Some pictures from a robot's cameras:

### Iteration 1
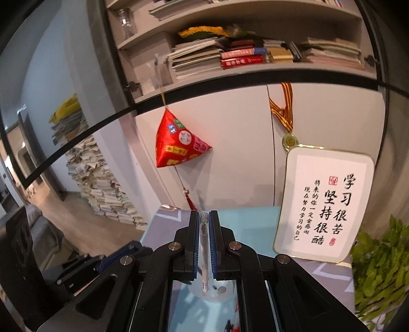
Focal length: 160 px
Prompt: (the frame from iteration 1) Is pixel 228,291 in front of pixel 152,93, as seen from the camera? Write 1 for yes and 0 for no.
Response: 1


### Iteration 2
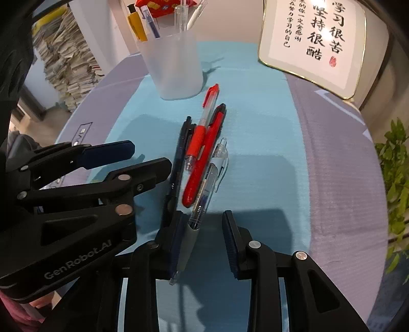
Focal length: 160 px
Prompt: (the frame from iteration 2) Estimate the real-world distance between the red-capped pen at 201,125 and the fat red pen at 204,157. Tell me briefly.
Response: I'd say 1.5 in.

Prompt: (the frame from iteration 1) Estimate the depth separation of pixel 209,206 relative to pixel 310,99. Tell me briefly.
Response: By about 16.4 in.

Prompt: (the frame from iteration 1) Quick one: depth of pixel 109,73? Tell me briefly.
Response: 17.2 in.

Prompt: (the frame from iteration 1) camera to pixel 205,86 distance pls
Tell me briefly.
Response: Roughly 18.4 in.

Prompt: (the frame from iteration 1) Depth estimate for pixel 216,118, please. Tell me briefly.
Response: It's about 20.0 in away.

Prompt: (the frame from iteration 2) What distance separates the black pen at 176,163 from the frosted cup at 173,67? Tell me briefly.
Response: Just about 4.6 in.

